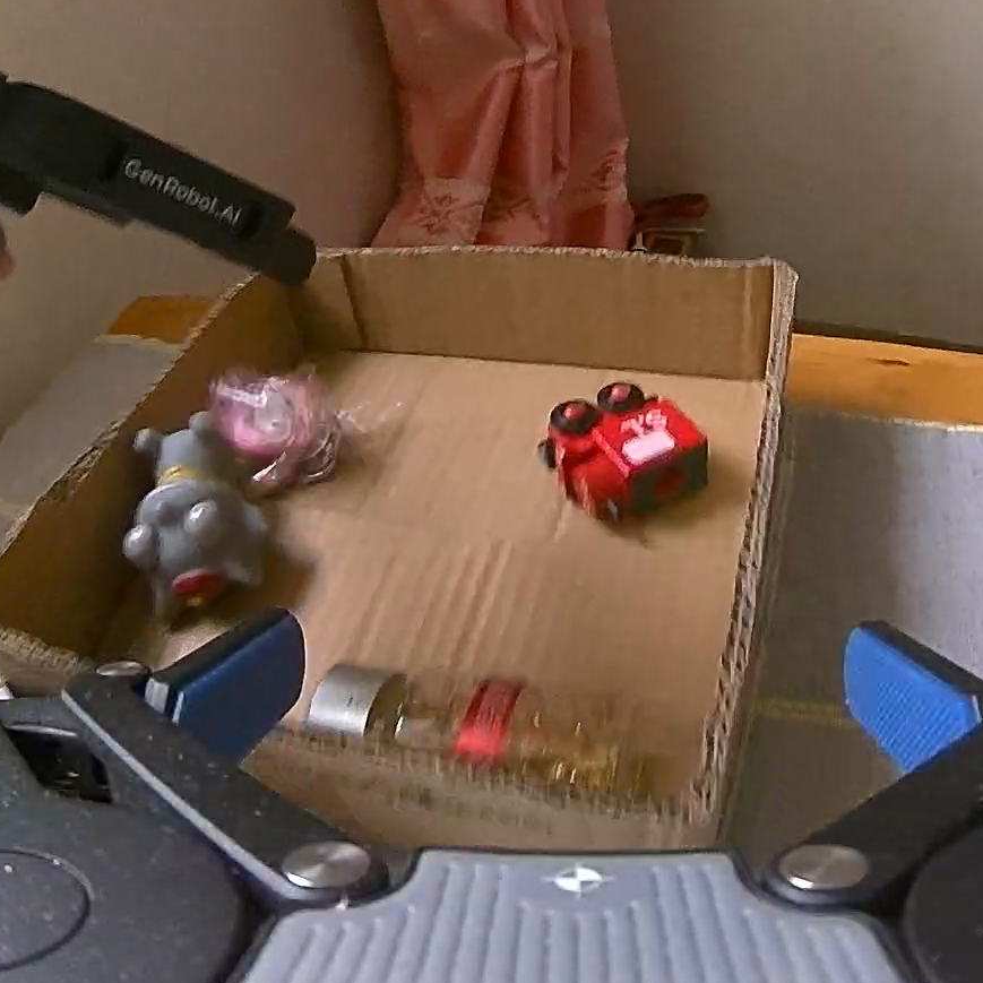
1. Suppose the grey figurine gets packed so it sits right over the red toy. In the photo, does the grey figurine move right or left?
right
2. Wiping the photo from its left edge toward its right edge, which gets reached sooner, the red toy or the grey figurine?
the grey figurine
